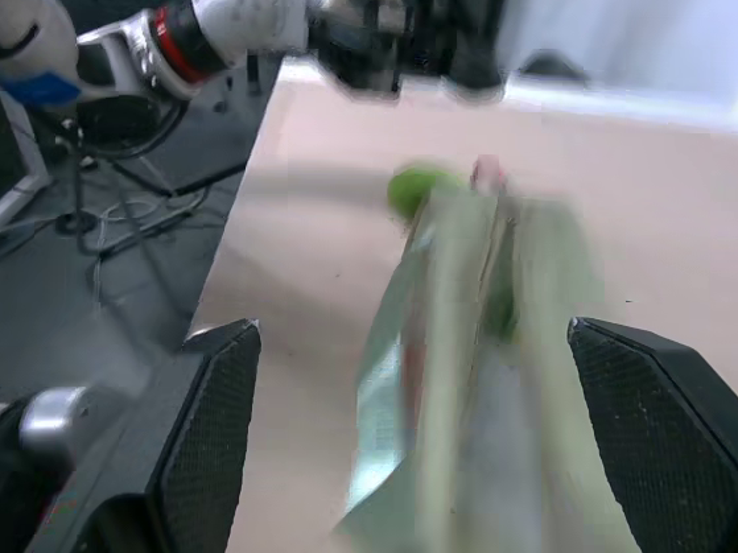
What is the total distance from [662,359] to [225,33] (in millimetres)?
383

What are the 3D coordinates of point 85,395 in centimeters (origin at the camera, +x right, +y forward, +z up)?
(-24.8, 45.0, -10.4)

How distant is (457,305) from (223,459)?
0.526 feet

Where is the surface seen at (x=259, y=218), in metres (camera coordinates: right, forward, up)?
(-0.103, 0.492, 0.055)

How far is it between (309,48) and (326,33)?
0.080 ft

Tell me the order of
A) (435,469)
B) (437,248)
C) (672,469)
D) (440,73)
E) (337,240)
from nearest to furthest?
(672,469), (435,469), (437,248), (440,73), (337,240)

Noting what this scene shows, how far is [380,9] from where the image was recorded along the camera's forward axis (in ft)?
1.129

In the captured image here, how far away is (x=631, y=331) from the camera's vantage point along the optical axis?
91 mm

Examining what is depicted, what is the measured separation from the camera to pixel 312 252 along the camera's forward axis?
46.7 centimetres

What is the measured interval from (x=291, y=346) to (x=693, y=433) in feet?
1.096

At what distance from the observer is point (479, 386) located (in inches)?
8.58

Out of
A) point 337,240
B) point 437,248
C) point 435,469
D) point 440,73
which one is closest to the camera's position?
point 435,469

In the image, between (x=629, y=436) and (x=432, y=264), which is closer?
(x=629, y=436)

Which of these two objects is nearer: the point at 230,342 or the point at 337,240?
the point at 230,342

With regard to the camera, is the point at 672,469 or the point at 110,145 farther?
the point at 110,145

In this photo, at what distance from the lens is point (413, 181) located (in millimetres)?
318

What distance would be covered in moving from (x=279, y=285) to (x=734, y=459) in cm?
38.8

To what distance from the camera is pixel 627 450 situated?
0.268 ft

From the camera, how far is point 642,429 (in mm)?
78

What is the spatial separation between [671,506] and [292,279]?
1.258 feet

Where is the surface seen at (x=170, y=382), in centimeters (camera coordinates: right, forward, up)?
(-2.8, 7.3, -1.5)

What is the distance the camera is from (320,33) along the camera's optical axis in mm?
375

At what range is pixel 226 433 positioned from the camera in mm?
81
